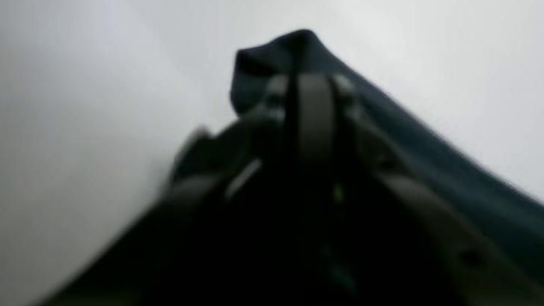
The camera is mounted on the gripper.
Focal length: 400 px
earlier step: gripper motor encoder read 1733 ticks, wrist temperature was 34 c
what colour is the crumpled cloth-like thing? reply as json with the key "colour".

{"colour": "black"}

If you stretched a string from the spot near (41, 41) straight to pixel (474, 46), how long would it be?

Just about 24.5 centimetres.

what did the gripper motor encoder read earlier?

the gripper motor encoder read 1733 ticks.

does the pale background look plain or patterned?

plain

Quick one: depth of pixel (433, 15)?

It's about 24.8 centimetres away.

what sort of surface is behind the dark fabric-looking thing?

a pale, whitish surface

Which object has the greater depth, pixel (474, 46) or pixel (21, 118)?

Pixel (474, 46) is further.

From the camera, how far is the spot near (41, 41)?

20.2 centimetres.

